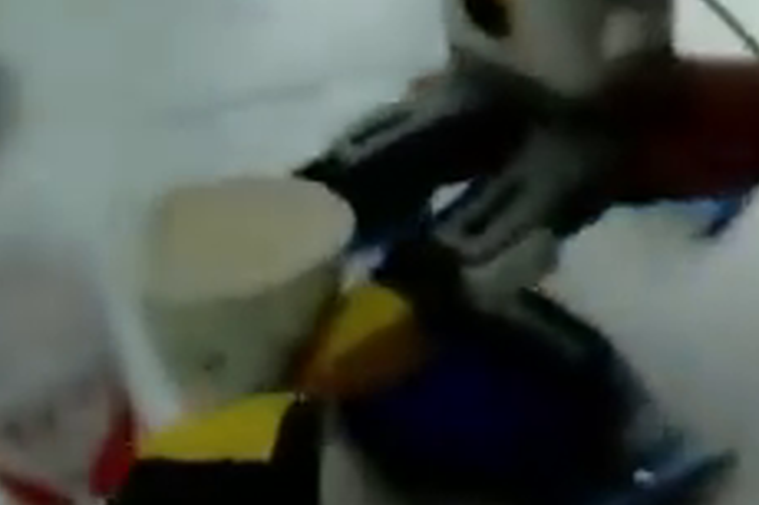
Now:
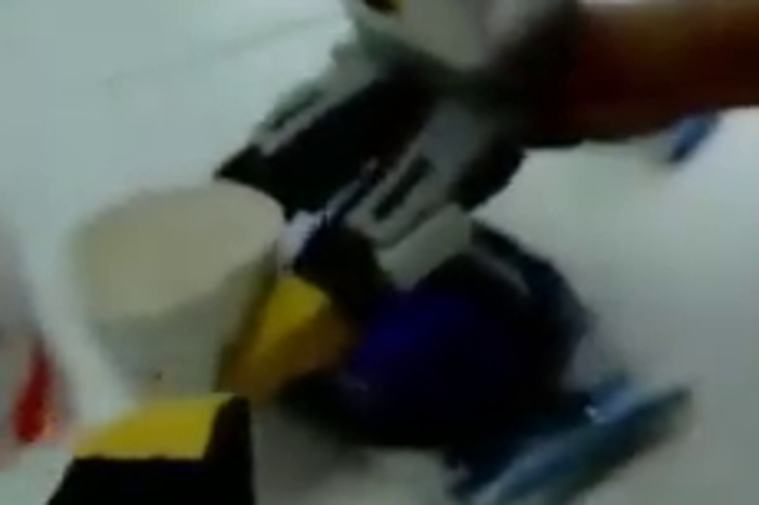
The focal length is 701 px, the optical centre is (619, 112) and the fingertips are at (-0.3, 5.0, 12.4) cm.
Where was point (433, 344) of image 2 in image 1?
[493, 399]
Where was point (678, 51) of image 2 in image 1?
out of view
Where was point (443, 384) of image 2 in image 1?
[503, 440]
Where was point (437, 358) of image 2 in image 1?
[497, 413]
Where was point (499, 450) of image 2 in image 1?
out of view
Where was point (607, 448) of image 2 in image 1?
out of view
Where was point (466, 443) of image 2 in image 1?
[528, 504]
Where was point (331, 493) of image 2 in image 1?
out of view
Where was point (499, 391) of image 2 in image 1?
[559, 452]
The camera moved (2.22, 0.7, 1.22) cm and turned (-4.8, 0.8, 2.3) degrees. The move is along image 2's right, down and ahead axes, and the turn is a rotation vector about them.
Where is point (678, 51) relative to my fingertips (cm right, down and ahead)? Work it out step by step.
Match in image 1: out of view, so can't triangulate
Estimated depth ≈ 26.0 cm
Right of the camera = (x - centre x) · depth / focal length = (678 - 619) · 26.0 / 701 = 2.2 cm
Down from the camera = (y - centre y) · depth / focal length = (51 - 112) · 26.0 / 701 = -2.3 cm
From the fingertips = (right, down, depth) - fingertips = (2.2, -2.3, 26.0) - (-0.3, 5.0, 12.4) = (2.5, -7.3, 13.6) cm
Is that point where the fingertips would close? no
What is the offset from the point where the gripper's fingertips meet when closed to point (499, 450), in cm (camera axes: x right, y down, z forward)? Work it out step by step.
Match in image 1: out of view, so can't triangulate
Estimated depth ≈ 21.0 cm
Right of the camera ≈ -3.9 cm
Down from the camera ≈ 11.2 cm
From the fingertips = (right, down, depth) - fingertips = (-3.9, 11.2, 21.0) - (-0.3, 5.0, 12.4) = (-3.6, 6.2, 8.6) cm
Is that point where the fingertips would close? no
